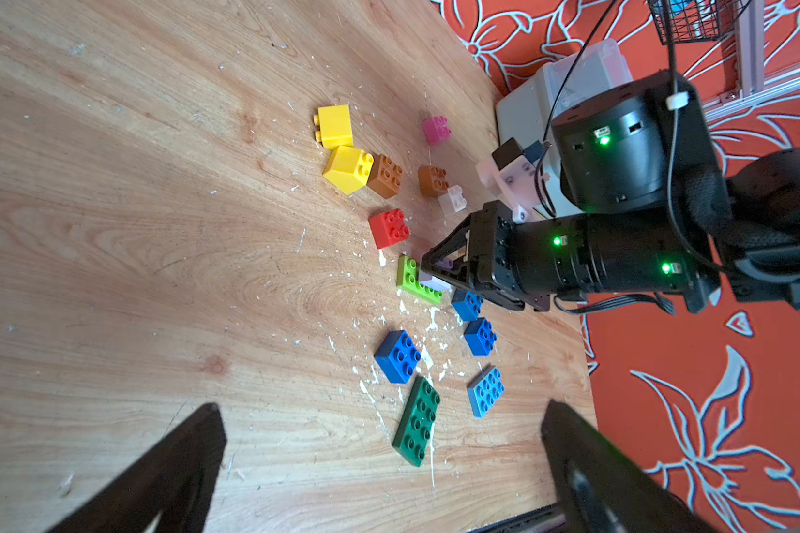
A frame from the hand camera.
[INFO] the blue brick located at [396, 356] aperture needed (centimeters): 4
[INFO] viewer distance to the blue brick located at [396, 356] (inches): 11
